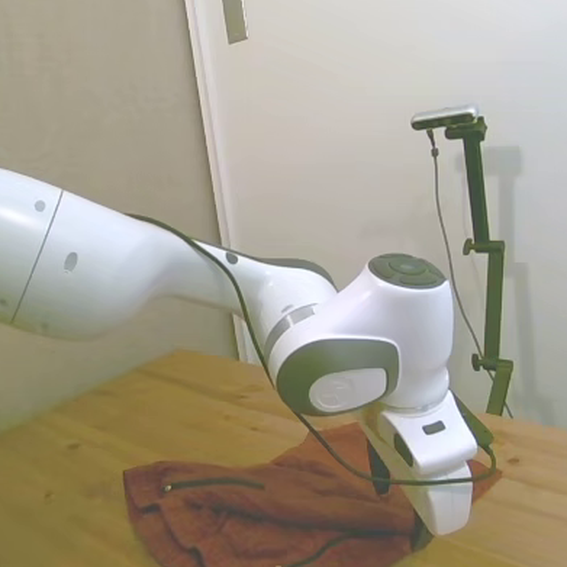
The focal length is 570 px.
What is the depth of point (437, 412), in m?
0.537
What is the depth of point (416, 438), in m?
0.521
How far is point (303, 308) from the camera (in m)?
0.512
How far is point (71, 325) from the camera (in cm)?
39.9
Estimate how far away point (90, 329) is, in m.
0.409
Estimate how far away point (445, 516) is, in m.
0.525
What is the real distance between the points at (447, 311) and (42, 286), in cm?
32.9
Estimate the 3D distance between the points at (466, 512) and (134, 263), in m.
0.384
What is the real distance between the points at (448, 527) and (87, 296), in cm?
39.3
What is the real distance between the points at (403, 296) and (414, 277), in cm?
1.9
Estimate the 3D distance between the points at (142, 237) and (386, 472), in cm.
44.1
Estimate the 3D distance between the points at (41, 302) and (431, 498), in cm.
37.7
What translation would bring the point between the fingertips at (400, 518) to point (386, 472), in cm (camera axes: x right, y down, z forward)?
-1.4, -5.0, 1.6
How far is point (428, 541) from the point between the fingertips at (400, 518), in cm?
5.5
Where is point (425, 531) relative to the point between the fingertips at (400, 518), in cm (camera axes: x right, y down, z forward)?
0.9, -1.5, -7.2
